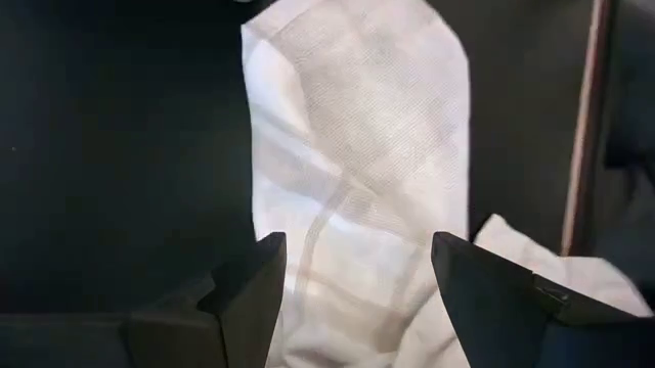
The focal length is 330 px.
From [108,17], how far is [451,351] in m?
0.266

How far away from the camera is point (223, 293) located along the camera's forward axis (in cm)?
6.5

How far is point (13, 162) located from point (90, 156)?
32mm

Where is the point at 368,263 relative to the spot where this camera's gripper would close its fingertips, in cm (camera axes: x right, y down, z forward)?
(1.2, 2.5, 8.2)

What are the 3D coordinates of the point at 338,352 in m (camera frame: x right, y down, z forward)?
(0.004, 0.090, 0.179)

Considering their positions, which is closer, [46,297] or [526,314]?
[526,314]

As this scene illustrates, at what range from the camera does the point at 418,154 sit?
20.6 centimetres

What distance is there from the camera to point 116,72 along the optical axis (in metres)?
0.167

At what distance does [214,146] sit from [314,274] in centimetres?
8.8

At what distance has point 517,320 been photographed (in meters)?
0.065

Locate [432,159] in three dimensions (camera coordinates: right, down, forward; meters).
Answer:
(0.064, -0.017, 0.208)

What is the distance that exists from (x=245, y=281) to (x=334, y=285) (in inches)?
4.77

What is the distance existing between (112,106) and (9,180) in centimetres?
5.6

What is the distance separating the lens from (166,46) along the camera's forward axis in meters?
0.174

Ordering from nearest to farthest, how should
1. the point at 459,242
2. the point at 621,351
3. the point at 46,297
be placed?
the point at 621,351
the point at 459,242
the point at 46,297

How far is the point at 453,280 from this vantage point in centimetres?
9.0

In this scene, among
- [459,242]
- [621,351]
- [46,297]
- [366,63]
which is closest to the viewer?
[621,351]

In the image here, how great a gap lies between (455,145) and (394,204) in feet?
0.191

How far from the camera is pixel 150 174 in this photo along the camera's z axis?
0.168 m

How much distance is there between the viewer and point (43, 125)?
0.520 feet

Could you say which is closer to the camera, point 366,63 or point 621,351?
point 621,351

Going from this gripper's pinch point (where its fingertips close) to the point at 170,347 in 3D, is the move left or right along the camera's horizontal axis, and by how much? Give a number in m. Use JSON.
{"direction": "left", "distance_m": 0.031}

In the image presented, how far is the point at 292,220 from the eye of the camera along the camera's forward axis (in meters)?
0.180

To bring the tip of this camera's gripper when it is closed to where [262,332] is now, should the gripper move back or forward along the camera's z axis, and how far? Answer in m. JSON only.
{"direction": "back", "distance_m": 0.028}

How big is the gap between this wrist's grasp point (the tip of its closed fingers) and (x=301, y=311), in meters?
0.083

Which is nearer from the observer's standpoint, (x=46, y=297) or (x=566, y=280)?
(x=46, y=297)

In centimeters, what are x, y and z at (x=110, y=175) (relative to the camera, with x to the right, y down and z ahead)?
(-11.0, -0.6, 16.4)
